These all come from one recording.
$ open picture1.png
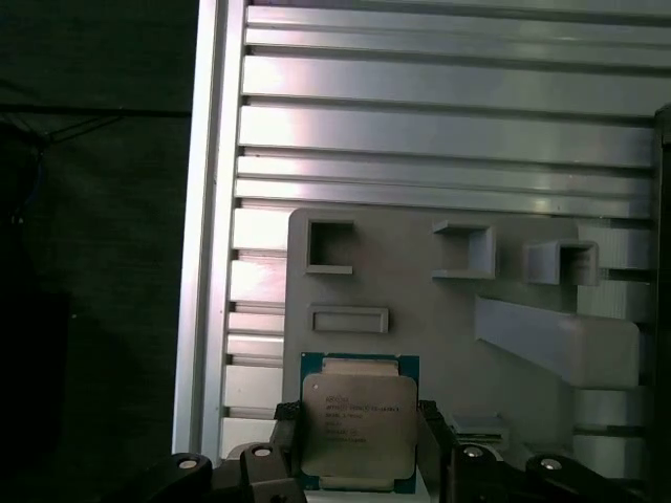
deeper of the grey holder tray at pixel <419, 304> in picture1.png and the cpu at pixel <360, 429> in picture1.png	the grey holder tray
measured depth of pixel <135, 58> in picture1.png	46.7 inches
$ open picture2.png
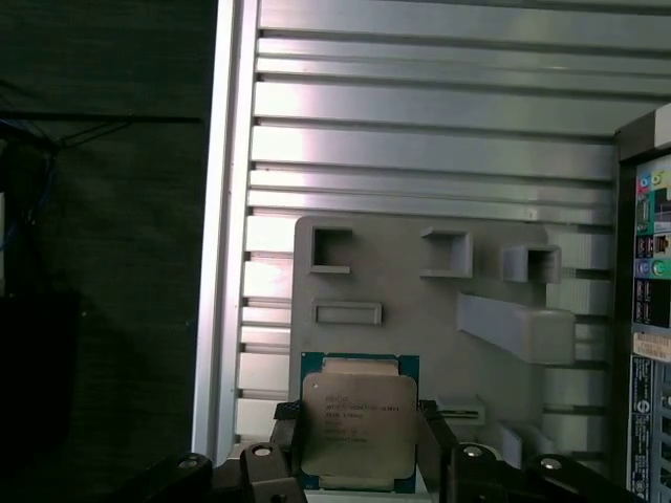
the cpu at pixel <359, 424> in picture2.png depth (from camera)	6.0 inches
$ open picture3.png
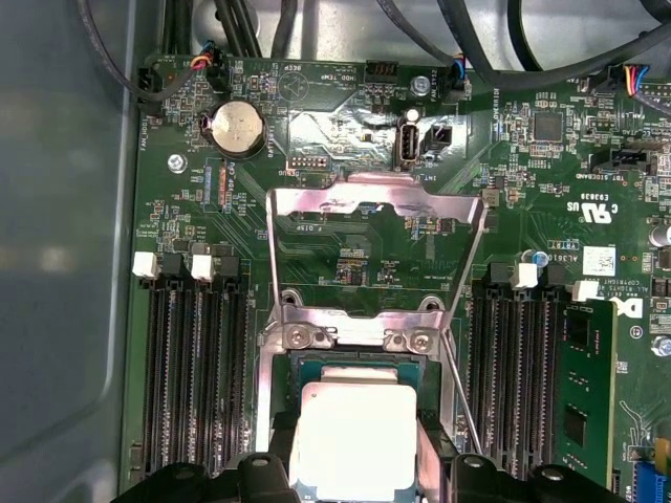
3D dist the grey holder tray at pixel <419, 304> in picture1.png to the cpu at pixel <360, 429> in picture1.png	6.6 inches
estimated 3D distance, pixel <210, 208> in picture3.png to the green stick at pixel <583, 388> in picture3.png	5.9 inches
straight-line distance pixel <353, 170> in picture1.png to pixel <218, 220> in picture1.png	4.3 inches
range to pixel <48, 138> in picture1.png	41.6 inches
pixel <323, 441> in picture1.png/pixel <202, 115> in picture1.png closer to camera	pixel <323, 441> in picture1.png
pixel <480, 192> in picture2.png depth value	14.4 inches
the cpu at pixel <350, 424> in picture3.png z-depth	5.9 inches
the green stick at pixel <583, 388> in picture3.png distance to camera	5.6 inches
